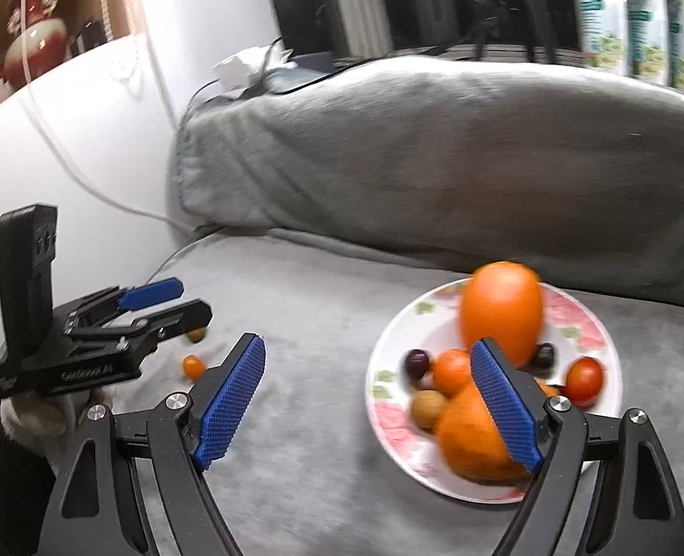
Report the depth value at the spot at (166,250). Measure in millimetres. Number only. -> 470
Report the depth value at the spot at (541,396). Measure in millimetres. Number only. -> 73
Report the depth value at the spot at (495,132). Measure in millimetres. Number only. -> 185
Report the depth value at the spot at (529,318). Measure in millimetres. Number only. -> 167
Report the depth value at the spot at (166,131). Measure in millimetres. Number only. -> 410
Report the depth value at the spot at (350,333). Measure in millimetres. Number only. -> 273
Is the spot at (341,385) out past 400mm from the camera? -> No.
